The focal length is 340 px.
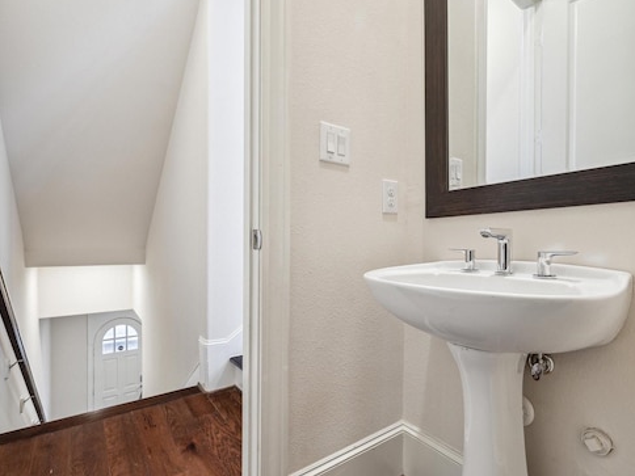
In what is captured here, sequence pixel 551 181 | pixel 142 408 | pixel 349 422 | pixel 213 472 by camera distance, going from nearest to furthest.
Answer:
1. pixel 551 181
2. pixel 349 422
3. pixel 213 472
4. pixel 142 408

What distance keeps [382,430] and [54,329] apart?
5.93 m

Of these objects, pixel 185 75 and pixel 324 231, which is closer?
pixel 324 231

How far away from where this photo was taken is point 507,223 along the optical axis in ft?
3.16

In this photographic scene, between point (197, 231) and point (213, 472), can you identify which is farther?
point (197, 231)

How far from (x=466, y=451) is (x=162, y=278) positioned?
9.90ft

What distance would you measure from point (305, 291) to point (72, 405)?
628 centimetres

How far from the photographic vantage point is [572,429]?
2.75ft

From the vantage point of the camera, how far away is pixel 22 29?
203 centimetres

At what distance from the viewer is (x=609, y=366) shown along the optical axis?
776 millimetres

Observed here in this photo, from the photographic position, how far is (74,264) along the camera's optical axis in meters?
3.69

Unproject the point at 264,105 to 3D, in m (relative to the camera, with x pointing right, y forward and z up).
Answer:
(-0.14, 0.91, 0.35)

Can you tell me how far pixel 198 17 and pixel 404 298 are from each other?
231 centimetres

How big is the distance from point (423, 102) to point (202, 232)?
1428 mm

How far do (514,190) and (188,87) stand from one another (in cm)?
222

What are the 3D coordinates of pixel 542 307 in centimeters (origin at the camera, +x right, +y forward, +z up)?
(36, 52, -11)

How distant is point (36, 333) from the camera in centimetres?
403

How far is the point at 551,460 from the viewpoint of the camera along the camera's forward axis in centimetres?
88

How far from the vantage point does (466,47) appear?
113 cm

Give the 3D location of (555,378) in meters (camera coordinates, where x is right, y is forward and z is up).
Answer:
(0.62, 0.87, -0.36)

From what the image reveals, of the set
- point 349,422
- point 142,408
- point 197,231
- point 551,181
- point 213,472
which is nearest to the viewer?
point 551,181

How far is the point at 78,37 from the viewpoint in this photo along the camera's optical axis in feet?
6.87

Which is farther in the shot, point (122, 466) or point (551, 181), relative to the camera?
point (122, 466)
